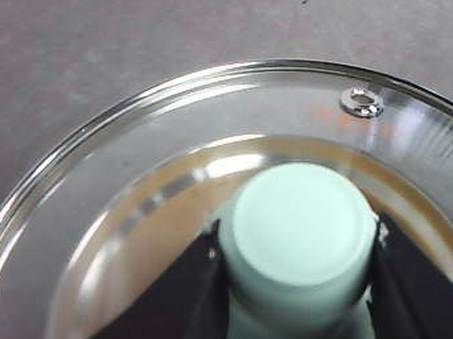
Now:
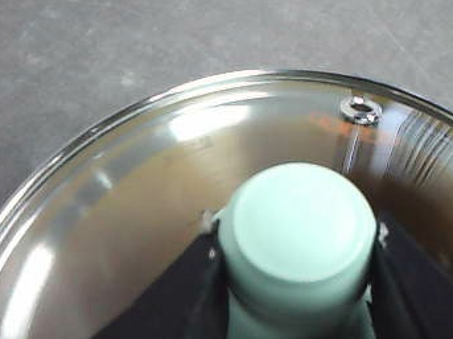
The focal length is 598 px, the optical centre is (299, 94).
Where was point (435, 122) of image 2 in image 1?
moved
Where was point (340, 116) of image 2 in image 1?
moved
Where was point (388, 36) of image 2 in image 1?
hidden
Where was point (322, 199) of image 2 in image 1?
moved
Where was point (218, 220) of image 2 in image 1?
on the gripper
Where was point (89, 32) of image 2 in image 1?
[123, 75]
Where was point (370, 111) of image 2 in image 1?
moved
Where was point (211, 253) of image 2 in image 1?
on the gripper
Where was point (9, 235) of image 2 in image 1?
moved
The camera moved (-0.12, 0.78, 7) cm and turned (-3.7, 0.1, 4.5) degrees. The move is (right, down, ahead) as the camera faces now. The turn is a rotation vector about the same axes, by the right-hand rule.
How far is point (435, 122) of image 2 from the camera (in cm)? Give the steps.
Match in image 1: it moved, so can't triangulate
Depth ≈ 17.5 cm
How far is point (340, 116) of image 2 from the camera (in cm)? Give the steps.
Match in image 1: it moved, so can't triangulate
Depth ≈ 17.7 cm
